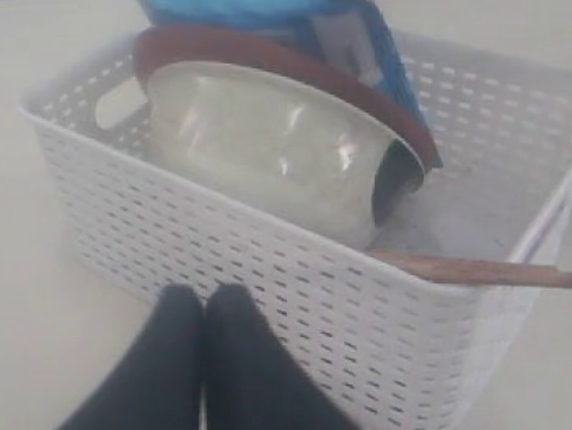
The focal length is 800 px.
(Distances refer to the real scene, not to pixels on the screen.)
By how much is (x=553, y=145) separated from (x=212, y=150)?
175mm

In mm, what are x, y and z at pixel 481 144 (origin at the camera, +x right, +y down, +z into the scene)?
(98, -36, 417)

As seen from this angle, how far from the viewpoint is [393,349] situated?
27.8cm

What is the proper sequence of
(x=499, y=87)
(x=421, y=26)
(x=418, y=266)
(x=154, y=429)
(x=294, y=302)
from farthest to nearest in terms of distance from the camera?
(x=421, y=26) → (x=499, y=87) → (x=294, y=302) → (x=418, y=266) → (x=154, y=429)

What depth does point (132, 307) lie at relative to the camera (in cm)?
37.1

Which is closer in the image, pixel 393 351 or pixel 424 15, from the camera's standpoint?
pixel 393 351

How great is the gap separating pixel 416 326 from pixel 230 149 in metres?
0.096

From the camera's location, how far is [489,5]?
0.608 meters

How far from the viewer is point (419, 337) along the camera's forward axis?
0.267 m

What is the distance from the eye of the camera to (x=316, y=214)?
11.88 inches

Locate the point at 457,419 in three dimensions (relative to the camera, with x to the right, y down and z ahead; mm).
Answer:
(63, 75, 317)

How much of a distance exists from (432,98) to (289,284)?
173 millimetres

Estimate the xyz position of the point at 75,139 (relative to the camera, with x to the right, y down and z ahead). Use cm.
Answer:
(-8.5, -3.1, 31.9)

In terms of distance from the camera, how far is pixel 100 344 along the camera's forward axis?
13.94 inches

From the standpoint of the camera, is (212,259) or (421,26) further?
(421,26)

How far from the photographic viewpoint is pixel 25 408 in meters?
0.328

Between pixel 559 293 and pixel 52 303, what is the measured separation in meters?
0.229

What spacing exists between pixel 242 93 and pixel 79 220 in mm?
114

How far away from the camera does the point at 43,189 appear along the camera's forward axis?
1.446ft

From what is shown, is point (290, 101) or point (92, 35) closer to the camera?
point (290, 101)

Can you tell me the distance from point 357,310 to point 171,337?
0.604 feet

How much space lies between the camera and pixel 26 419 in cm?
32.4

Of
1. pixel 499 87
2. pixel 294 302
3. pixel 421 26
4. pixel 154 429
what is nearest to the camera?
pixel 154 429
